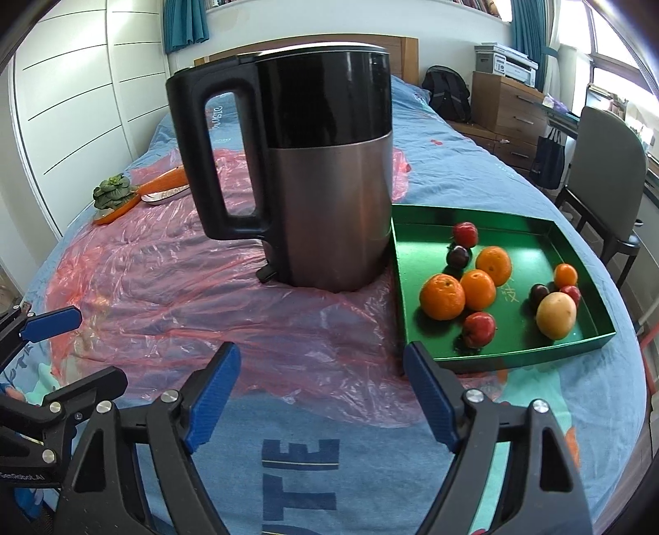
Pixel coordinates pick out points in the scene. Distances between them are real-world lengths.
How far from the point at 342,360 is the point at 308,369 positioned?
3.0 centimetres

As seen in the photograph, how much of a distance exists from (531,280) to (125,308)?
21.31 inches

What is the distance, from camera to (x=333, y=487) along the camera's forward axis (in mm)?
136

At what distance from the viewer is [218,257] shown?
12.51 inches

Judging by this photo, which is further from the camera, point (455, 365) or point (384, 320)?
point (384, 320)

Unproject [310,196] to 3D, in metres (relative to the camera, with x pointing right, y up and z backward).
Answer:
(-0.009, 0.064, -0.198)

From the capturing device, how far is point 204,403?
75mm

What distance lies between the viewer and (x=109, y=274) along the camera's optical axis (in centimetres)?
31.3

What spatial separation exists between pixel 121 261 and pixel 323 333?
36.4 centimetres

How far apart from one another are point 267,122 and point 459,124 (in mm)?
1651

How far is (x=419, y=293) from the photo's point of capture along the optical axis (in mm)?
256

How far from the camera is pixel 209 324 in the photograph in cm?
24.3

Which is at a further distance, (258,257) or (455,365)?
(258,257)

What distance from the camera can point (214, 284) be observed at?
0.28m

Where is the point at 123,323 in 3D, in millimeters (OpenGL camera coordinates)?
(-255, -61, -249)

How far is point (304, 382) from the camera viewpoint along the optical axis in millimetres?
193

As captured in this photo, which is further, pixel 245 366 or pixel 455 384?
pixel 245 366

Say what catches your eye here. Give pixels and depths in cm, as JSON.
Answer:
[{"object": "bed", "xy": [300, 473], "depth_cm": 14.6}]
